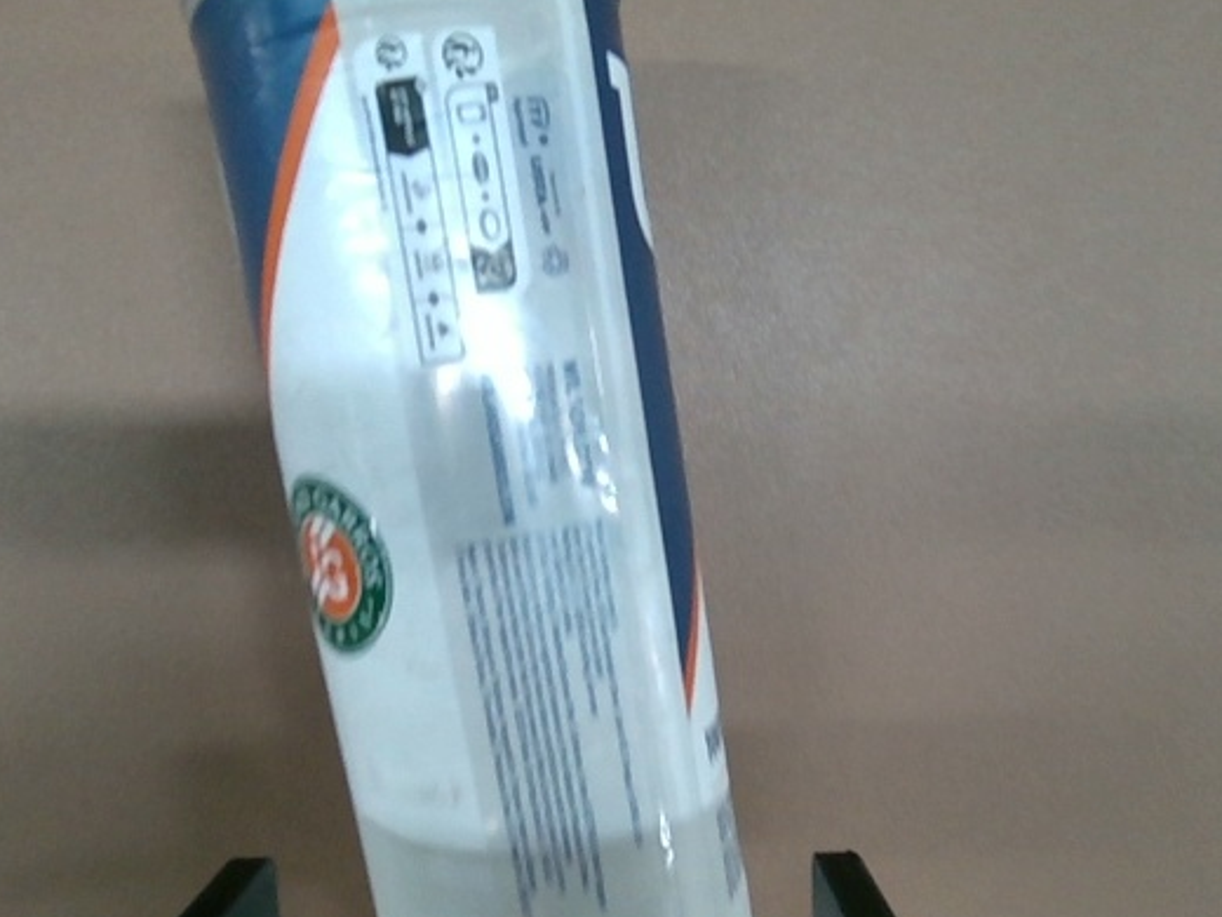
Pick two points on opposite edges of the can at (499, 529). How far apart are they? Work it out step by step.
Physical size ≈ 6.2 cm
Edge pixels: (303, 558), (689, 502)
Size in pixels = √((689 - 303)² + (558 - 502)²) = 390 px
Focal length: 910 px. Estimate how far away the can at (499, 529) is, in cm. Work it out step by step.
Depth = focal length × physical size / size in pixels = 910 × 6.2 / 390 = 14.5 cm
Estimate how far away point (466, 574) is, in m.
0.135
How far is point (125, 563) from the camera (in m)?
0.205
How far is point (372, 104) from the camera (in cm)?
12.4
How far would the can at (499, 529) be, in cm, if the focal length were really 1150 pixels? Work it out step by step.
Depth = focal length × physical size / size in pixels = 1150 × 6.2 / 390 = 18.3 cm
